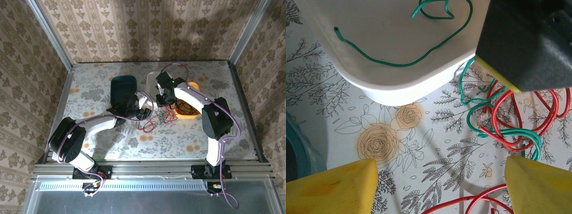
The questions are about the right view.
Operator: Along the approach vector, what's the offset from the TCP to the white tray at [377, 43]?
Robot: About 0.165 m along the axis.
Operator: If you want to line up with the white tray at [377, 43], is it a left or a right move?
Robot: I'm going with left.
